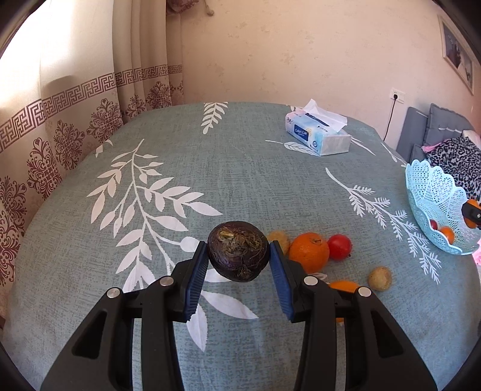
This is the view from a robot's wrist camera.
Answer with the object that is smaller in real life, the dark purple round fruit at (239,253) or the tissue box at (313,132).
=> dark purple round fruit
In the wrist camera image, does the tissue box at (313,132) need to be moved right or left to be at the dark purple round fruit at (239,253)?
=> left
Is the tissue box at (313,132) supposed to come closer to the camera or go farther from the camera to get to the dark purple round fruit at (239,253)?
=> closer
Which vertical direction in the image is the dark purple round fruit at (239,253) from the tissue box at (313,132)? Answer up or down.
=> down
